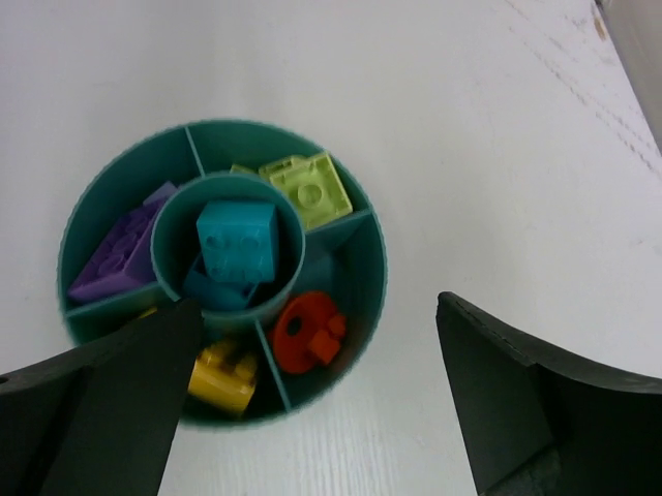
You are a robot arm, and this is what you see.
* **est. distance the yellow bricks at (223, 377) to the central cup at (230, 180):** 9 centimeters
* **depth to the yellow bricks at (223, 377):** 18 centimeters
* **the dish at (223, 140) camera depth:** 22 centimeters
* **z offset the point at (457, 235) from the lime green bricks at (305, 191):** 12 centimeters
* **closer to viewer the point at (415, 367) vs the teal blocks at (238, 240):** The teal blocks at (238, 240)
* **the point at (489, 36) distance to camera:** 39 centimeters
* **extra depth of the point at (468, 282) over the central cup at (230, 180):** 13 centimeters
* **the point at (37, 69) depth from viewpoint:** 30 centimeters
